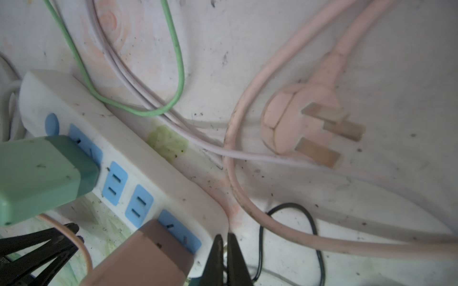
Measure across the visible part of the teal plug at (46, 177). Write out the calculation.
Real span ≈ 4.5 cm
Opposite edges: (41, 137), (51, 209)
Apparent span = √((51 − 41)² + (209 − 137)²) = 73 px
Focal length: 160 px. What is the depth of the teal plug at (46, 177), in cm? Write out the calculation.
Depth = focal length × real span / apparent span = 160 × 4.5 / 73 = 9.9 cm
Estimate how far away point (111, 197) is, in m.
0.121
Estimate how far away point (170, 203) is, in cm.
10.4
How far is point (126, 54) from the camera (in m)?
0.121
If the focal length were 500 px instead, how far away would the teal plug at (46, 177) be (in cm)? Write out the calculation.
Depth = focal length × real span / apparent span = 500 × 4.5 / 73 = 30.8 cm
